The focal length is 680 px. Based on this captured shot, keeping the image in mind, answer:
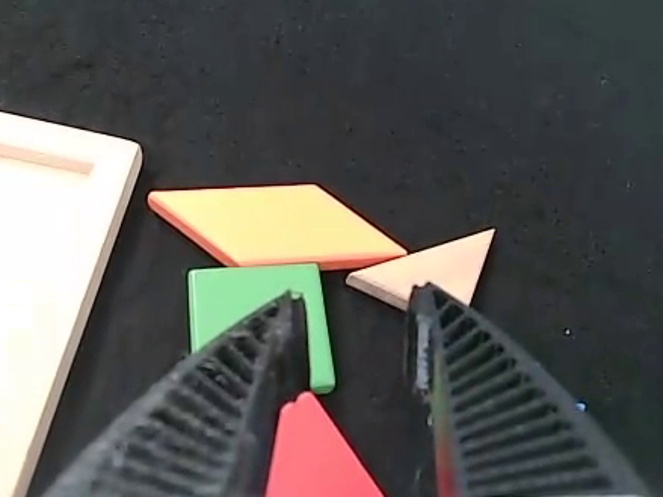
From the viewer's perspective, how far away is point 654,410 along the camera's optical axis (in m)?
0.190

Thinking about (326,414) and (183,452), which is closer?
(183,452)

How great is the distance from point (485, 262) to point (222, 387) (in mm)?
119

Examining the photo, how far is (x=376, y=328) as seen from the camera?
0.192 meters

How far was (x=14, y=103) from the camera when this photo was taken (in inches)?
8.32

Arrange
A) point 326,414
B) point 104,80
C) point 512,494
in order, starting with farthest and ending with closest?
point 104,80
point 326,414
point 512,494

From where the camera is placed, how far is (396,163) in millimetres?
219

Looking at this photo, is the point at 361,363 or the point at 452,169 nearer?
the point at 361,363

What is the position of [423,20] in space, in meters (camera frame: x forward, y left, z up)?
(0.252, -0.034, 0.086)

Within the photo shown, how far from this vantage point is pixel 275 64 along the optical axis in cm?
23.2

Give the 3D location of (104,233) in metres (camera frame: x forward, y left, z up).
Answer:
(0.191, 0.061, 0.004)

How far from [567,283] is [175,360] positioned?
4.61 inches

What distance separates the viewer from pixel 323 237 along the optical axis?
0.648 ft

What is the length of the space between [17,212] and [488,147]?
14.5cm

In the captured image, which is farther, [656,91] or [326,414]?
[656,91]

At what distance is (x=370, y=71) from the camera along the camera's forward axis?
23.6 centimetres

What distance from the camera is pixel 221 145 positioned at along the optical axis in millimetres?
214

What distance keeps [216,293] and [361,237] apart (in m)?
0.045

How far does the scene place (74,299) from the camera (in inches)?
7.12

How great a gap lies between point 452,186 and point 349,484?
0.099 m

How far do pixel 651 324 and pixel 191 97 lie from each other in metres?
0.161

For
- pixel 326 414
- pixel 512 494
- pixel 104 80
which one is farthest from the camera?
pixel 104 80

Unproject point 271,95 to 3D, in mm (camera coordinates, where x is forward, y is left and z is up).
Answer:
(225, 20, 50)
